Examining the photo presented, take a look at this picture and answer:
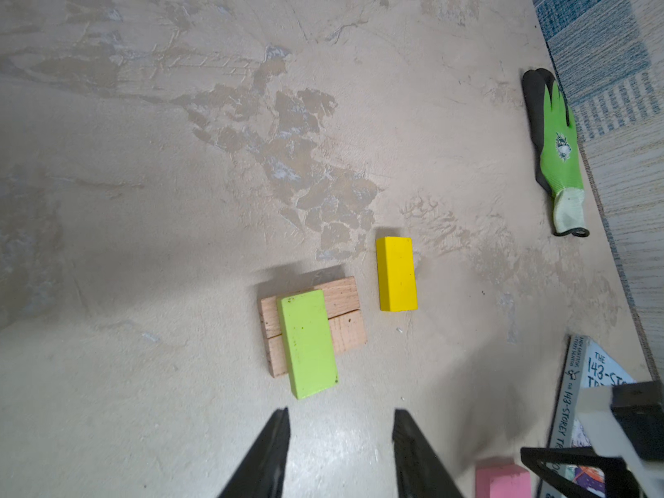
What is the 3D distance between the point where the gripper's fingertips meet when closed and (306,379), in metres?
0.094

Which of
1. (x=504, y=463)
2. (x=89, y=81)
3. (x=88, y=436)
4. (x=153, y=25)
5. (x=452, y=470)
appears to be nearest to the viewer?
(x=88, y=436)

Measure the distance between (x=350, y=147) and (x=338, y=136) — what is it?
1.5 cm

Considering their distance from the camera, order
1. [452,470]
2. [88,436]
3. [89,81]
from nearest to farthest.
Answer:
[88,436]
[89,81]
[452,470]

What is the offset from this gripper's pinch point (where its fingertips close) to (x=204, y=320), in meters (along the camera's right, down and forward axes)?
(-0.087, -0.004, 0.094)

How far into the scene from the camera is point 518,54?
423 millimetres

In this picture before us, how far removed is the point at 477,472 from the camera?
0.870ft

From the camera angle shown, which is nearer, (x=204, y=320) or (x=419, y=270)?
(x=204, y=320)

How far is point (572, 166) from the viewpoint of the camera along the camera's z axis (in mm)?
406

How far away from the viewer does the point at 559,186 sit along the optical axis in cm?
38.1

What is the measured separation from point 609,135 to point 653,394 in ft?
1.645

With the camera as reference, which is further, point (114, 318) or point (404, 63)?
point (404, 63)

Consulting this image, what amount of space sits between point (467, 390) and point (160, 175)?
1.042ft

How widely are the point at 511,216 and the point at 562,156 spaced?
5.87 inches

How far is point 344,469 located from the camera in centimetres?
21.4

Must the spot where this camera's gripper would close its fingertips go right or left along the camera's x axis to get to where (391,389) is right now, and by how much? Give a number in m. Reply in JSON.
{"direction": "right", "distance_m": 0.048}

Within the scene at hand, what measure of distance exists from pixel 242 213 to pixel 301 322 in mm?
87

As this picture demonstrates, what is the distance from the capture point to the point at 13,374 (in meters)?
0.150

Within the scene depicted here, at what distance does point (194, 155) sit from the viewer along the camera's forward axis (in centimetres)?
20.0

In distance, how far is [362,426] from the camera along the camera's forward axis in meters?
0.225

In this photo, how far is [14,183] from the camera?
0.159 metres

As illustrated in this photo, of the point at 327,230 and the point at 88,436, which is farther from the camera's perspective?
the point at 327,230

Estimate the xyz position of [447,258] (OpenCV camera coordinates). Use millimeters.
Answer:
(123, 9, 291)

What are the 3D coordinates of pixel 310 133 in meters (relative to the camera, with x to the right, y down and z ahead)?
(-0.018, -0.095, 0.243)

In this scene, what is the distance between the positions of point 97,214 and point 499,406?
15.06 inches

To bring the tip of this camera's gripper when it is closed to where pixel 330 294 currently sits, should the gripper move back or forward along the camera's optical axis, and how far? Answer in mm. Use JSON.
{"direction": "forward", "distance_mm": 118}

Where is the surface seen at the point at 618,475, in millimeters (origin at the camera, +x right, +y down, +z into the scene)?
(228, 168, 218)
